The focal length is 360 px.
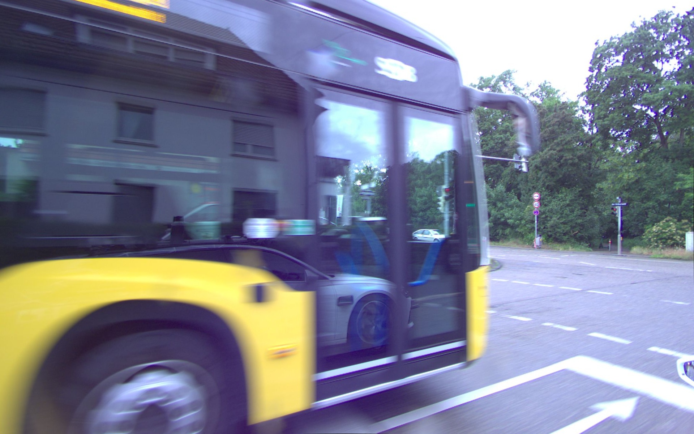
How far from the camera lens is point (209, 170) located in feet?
12.2

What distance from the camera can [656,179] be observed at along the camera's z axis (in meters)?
27.2

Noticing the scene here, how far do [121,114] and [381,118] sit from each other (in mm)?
1571

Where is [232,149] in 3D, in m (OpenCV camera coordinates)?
(-1.26, -0.73, 3.83)

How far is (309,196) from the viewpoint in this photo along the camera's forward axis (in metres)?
4.90

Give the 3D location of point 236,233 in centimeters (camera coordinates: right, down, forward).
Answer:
(-63, 8, 198)

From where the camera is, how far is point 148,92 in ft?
5.99

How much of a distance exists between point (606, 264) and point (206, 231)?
16166 mm

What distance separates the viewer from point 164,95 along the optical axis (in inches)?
72.3

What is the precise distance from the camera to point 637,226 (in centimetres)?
2770

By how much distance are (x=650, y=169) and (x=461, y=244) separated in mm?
31707

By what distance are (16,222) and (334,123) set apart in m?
3.38

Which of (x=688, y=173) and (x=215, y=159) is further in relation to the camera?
(x=688, y=173)

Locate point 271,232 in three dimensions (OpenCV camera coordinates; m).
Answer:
(-0.46, 0.07, 2.09)

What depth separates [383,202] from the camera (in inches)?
100

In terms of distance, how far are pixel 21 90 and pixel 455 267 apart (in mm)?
3690

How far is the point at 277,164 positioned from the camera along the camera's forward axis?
212 cm

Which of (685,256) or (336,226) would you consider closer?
(336,226)

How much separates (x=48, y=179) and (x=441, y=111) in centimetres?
251

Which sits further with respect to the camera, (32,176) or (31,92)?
(31,92)

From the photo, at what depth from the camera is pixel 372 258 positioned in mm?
2494

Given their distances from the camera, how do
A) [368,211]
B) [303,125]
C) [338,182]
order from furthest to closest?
[338,182] > [303,125] > [368,211]

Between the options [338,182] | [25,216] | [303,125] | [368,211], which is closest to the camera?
[25,216]
